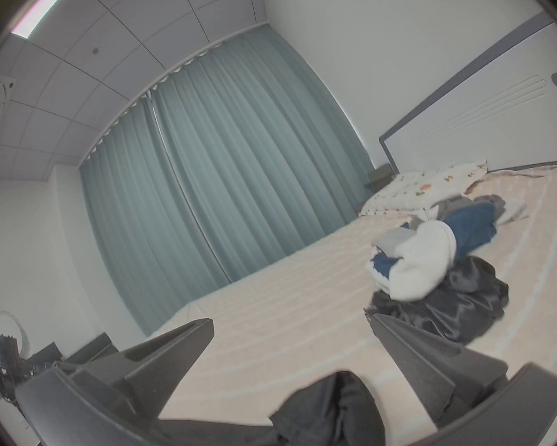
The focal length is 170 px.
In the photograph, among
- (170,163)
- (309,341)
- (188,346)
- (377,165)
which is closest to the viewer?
(188,346)

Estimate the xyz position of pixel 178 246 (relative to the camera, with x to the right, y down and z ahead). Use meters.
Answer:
(-1.011, 0.222, 1.597)

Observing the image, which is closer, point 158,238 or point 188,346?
point 188,346

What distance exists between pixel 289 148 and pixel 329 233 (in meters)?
0.847

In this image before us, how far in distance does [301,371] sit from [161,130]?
2263 millimetres

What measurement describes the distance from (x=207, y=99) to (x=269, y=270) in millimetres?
1795

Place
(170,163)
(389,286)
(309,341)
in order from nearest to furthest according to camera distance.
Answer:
(389,286)
(309,341)
(170,163)

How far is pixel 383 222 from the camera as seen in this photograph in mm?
718

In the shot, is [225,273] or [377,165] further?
[225,273]

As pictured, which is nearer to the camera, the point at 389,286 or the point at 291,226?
the point at 389,286

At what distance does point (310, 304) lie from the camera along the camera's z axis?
0.442 m

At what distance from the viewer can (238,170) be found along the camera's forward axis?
4.998ft

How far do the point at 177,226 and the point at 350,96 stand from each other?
1968 mm

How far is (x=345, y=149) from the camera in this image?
1.467m

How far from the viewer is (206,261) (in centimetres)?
158.0

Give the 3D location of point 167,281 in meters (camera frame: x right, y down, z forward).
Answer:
(-1.231, 0.625, 1.634)

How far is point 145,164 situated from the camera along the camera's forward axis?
158.3cm

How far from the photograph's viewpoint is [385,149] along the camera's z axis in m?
1.106

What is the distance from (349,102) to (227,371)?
71.54 inches

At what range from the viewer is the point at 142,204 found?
1.605 m

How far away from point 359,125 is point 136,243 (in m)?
2.577

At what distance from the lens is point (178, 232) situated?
1.590 metres

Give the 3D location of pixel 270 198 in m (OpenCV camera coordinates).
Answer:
(-0.069, -0.212, 1.517)
